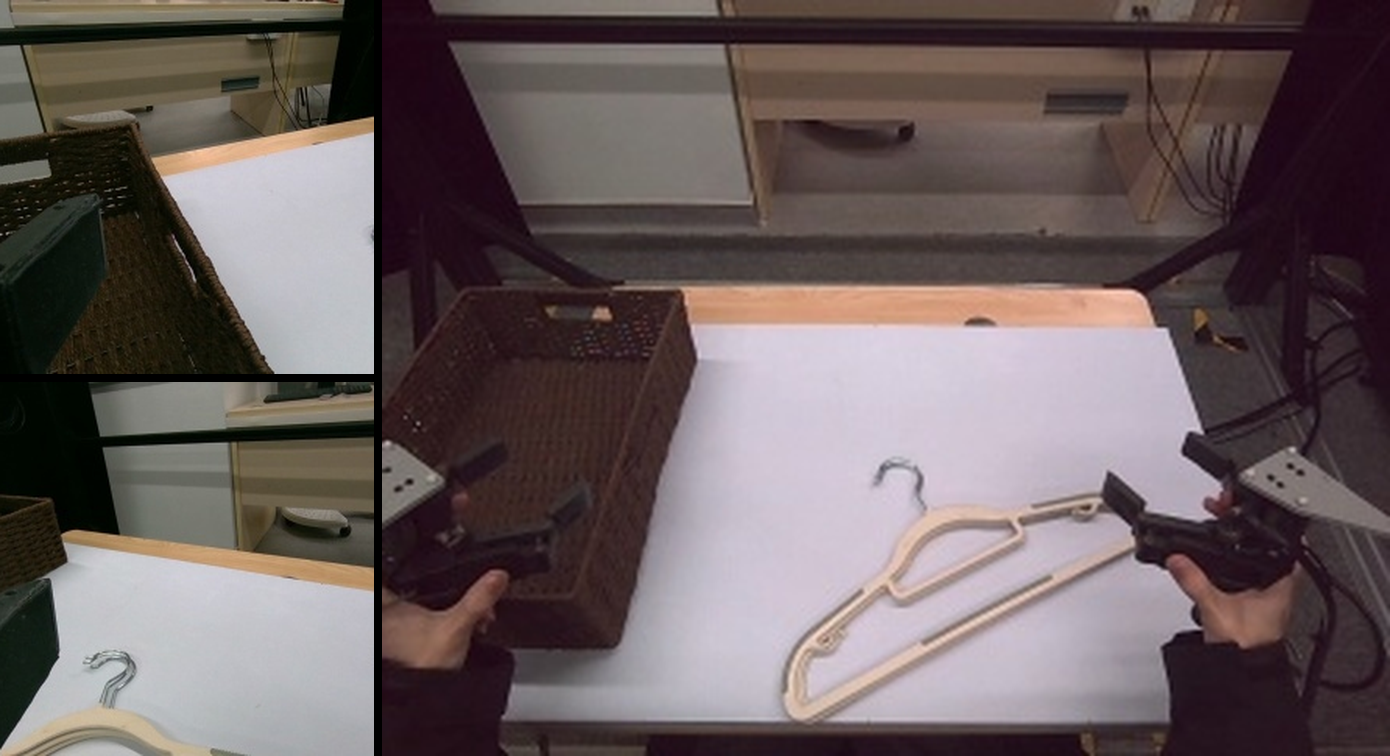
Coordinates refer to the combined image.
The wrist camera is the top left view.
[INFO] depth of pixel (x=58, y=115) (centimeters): 143.9
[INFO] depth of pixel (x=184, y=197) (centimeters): 46.9
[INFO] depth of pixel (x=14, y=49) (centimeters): 123.4
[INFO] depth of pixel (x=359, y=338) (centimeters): 28.4
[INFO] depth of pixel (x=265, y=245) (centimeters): 38.5
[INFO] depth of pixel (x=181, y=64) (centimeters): 148.7
